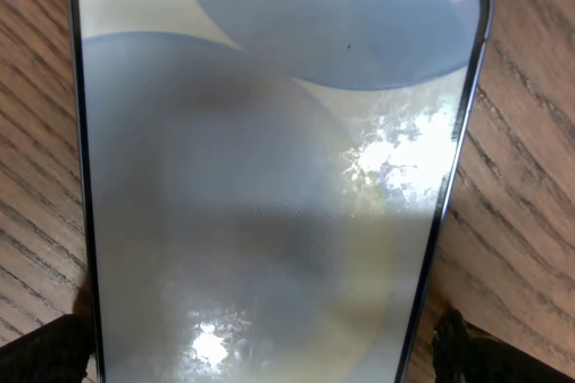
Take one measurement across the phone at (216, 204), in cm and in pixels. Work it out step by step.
Actual size ~ 8.4 cm
Edges: (85, 204), (447, 204)
Size in pixels = 447 - 85 = 362 px
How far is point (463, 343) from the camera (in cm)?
8.6
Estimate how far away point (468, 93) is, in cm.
7.8
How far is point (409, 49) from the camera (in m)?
0.074
